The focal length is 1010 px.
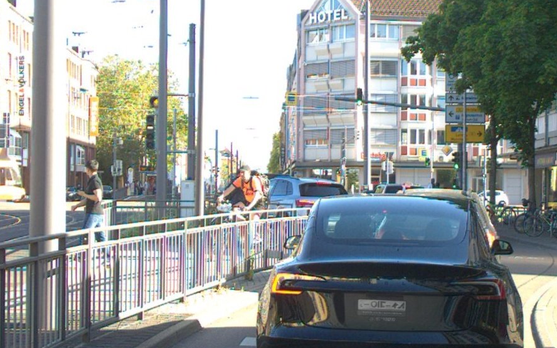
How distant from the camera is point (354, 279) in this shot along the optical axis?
6.37 meters

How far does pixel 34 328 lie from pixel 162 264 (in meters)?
3.42

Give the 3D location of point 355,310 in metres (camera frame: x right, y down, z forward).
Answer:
(0.46, 0.78, 6.04)

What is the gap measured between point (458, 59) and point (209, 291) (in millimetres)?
23812

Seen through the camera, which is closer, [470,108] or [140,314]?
[140,314]

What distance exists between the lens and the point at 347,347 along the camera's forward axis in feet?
20.8

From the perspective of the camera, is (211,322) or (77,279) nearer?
(77,279)

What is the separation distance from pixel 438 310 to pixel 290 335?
0.95m

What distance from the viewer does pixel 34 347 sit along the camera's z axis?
7.50 m

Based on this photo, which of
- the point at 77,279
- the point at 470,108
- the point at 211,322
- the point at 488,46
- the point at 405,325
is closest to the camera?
the point at 405,325

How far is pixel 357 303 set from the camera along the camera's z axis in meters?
6.35

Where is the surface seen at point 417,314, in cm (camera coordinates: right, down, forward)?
(87, 84, 628)

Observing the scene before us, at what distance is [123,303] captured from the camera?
459 inches

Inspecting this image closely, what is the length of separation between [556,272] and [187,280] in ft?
28.0

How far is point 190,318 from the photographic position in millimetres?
10621

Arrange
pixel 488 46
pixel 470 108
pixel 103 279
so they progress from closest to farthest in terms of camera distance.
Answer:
pixel 103 279, pixel 488 46, pixel 470 108

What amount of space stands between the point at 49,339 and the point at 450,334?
10.4ft

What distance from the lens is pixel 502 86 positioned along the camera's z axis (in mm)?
28745

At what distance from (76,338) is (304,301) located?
2865 millimetres

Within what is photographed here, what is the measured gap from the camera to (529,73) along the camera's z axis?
27.8m

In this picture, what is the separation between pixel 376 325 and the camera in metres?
6.35

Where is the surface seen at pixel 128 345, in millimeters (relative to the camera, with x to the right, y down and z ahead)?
(-1313, 1435, 8914)

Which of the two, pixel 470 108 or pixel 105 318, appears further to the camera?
pixel 470 108
